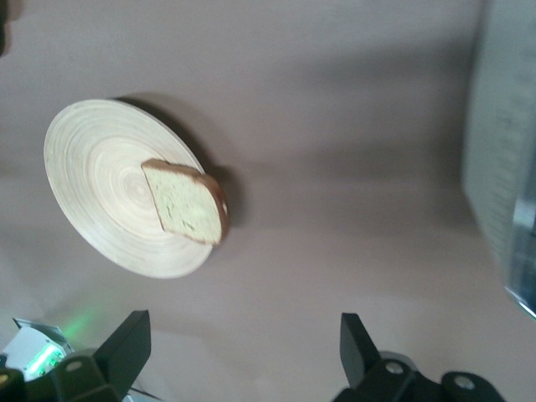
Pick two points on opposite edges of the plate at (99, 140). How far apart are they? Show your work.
True span ≈ 30.1 cm
Opposite edges: (57, 114), (204, 260)
Apparent span = sqrt((204 - 57)^2 + (260 - 114)^2) = 207 px
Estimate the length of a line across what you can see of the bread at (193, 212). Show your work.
True span ≈ 11.8 cm
Opposite edges: (177, 165), (204, 243)
Apparent span = sqrt((204 - 177)^2 + (243 - 165)^2) = 83 px
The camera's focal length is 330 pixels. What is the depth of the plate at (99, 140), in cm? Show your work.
Depth = focal length * true span / apparent span = 330 * 30.1 / 207 = 48.0 cm
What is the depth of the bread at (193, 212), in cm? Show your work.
Depth = focal length * true span / apparent span = 330 * 11.8 / 83 = 46.9 cm
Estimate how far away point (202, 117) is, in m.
0.429
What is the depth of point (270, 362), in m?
0.647
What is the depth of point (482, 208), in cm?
26.9
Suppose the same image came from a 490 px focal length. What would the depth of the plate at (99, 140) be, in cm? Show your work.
Depth = focal length * true span / apparent span = 490 * 30.1 / 207 = 71.3 cm
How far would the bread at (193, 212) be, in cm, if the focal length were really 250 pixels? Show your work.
Depth = focal length * true span / apparent span = 250 * 11.8 / 83 = 35.5 cm
